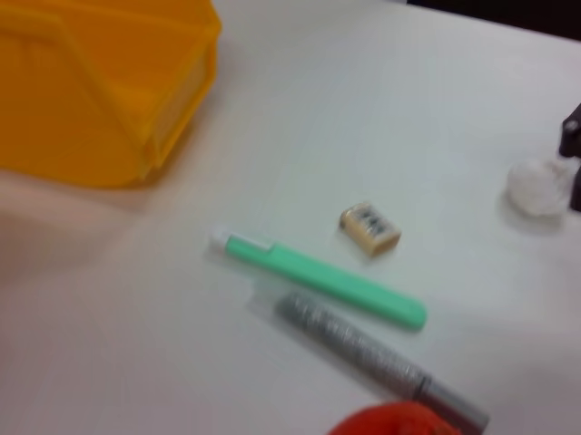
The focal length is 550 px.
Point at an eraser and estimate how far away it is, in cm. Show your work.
Location: (370, 227)
Opposite edges: (348, 208), (389, 249)
Apparent size = sqrt((389 - 348)**2 + (249 - 208)**2) = 58 px
Physical size ~ 3.5 cm
Distance = focal length * physical size / apparent size = 550 * 3.5 / 58 = 33.2 cm
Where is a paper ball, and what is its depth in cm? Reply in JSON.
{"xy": [538, 188], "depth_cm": 36.0}
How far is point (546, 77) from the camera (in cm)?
49.4
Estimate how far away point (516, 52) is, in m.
0.523
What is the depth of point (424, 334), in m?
0.295
